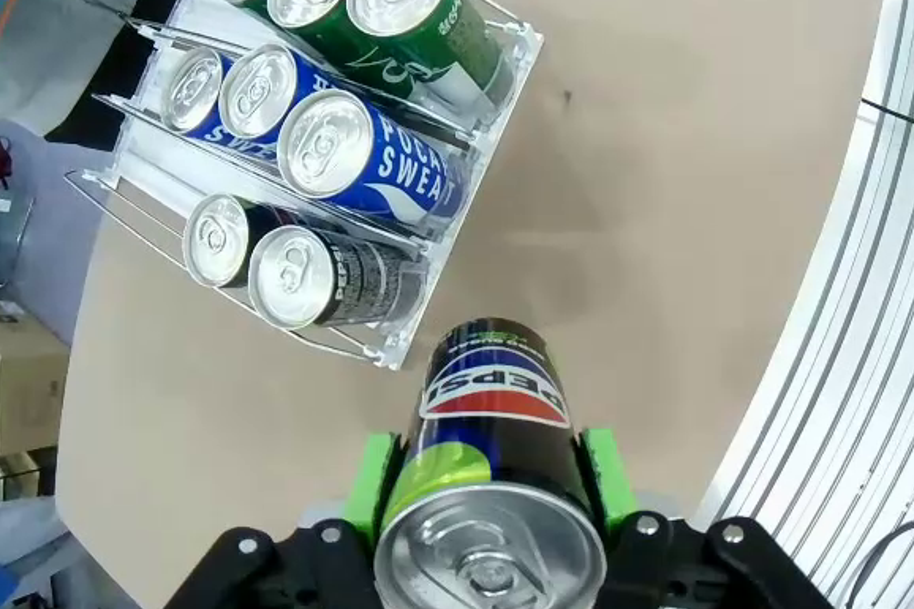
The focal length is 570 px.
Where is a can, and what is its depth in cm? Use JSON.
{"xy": [487, 552], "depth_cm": 10.7}
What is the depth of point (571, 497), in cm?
10.9
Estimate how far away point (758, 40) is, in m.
0.329
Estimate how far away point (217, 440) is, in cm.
43.8
